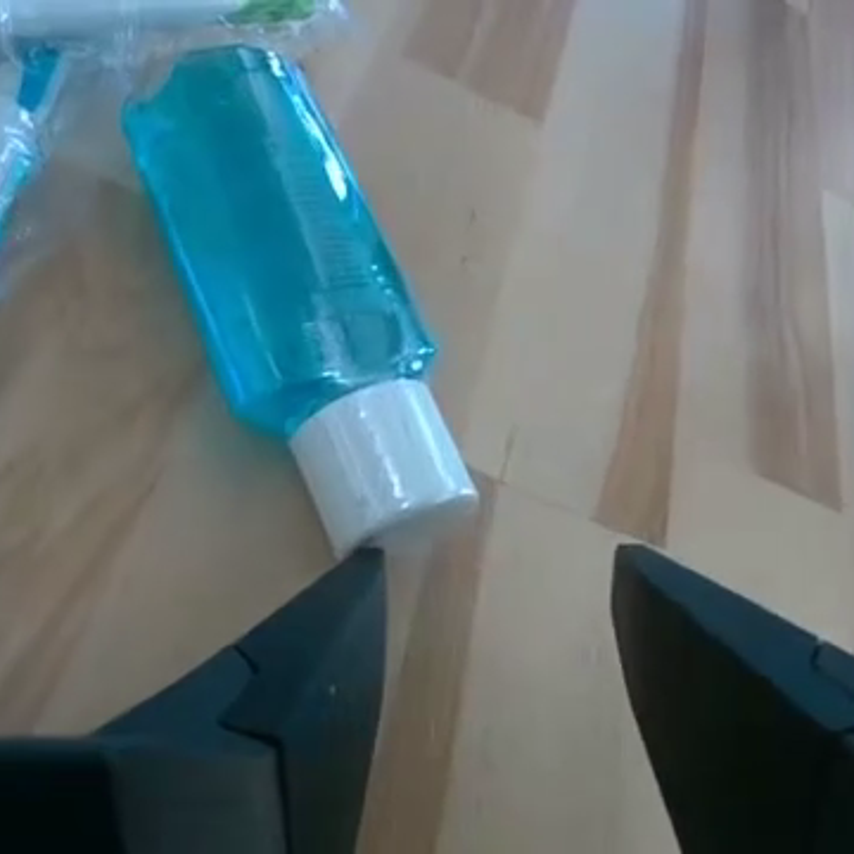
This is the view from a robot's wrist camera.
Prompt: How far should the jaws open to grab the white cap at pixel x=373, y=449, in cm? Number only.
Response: 2.2

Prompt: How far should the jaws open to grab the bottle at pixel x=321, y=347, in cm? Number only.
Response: 3.2

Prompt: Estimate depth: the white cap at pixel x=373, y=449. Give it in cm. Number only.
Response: 11.1

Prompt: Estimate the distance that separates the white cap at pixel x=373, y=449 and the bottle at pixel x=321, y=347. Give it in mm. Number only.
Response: 17

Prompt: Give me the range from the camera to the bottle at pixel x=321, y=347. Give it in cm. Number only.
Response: 11.3

